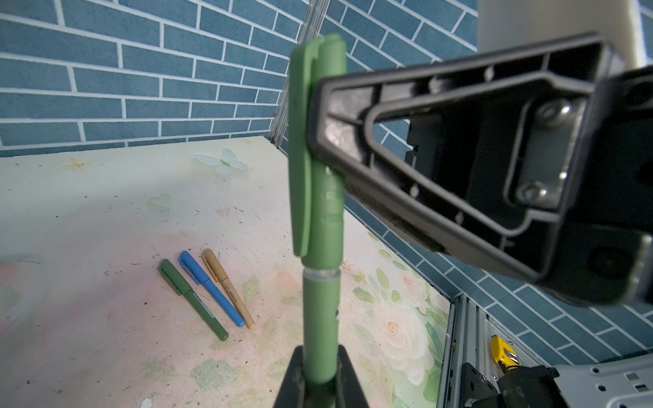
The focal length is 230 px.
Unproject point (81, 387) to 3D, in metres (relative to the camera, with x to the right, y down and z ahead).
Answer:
(-0.228, 0.151, 0.217)

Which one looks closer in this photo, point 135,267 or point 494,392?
point 135,267

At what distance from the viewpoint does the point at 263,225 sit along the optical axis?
1.518 feet

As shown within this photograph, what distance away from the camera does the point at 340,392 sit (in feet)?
0.22

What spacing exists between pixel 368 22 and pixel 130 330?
69.5cm

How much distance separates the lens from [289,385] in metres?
0.07

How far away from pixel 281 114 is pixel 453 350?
2.368 ft

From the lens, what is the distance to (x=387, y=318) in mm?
445

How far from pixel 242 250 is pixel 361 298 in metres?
0.24

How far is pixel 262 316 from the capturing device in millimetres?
340

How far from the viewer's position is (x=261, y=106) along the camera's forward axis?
2.129 ft

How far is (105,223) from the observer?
328 millimetres

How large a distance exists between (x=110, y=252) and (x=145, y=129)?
263 mm

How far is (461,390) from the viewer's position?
0.40 meters

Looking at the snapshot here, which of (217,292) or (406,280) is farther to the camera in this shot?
(406,280)

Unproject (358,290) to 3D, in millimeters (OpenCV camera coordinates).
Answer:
(79, 136, 461)

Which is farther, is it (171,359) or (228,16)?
(228,16)
